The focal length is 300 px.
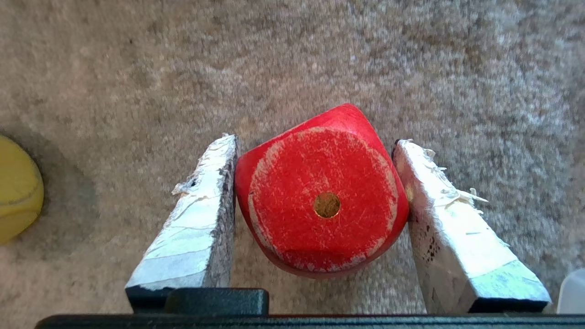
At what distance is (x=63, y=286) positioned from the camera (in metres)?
0.149

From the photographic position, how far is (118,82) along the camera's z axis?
13.6cm

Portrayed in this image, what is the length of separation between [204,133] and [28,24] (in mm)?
95

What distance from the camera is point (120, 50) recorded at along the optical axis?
135mm

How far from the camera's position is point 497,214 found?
137 millimetres

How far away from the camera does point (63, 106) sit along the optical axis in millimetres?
139

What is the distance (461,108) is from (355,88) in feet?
0.161

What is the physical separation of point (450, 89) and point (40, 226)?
0.208 meters

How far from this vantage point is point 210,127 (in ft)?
0.450

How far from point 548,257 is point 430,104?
93 millimetres

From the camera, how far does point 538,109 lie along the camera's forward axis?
5.18 inches

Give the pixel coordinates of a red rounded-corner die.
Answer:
[320,197]

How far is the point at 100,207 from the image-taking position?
0.471 feet

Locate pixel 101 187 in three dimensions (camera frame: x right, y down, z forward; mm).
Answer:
(-93, 10, 142)

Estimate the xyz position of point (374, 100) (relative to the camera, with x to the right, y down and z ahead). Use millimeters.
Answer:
(37, -30, 133)
